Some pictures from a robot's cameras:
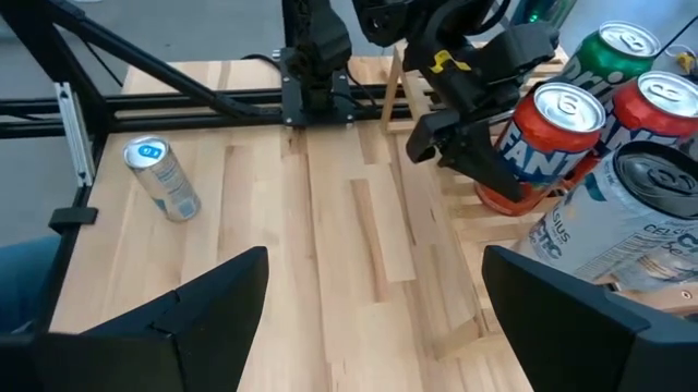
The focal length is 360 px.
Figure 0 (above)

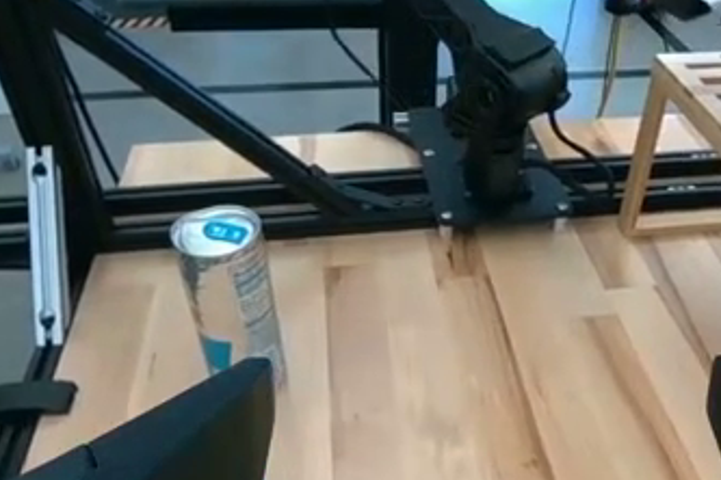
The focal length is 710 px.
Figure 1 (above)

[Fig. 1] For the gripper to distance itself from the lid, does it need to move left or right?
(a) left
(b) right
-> b
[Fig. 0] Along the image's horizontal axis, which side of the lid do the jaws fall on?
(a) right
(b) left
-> b
